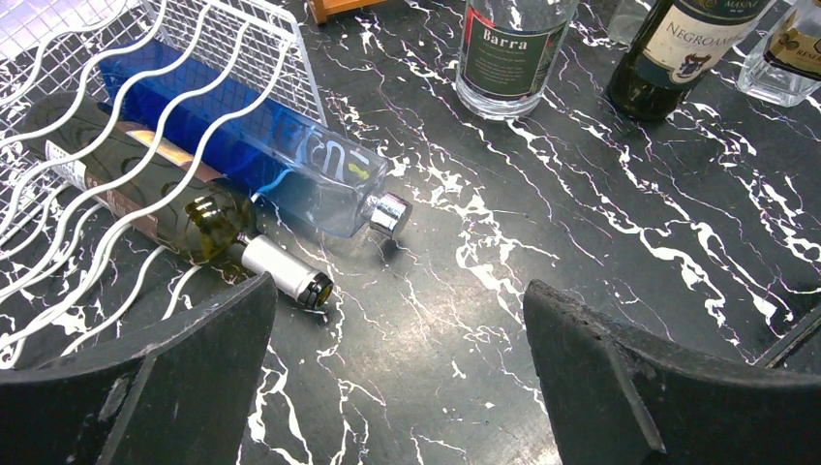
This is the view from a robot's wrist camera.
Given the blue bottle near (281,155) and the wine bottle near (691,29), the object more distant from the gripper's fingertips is the wine bottle.
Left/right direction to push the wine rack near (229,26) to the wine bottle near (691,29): right.
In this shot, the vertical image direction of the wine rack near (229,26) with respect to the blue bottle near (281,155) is up.
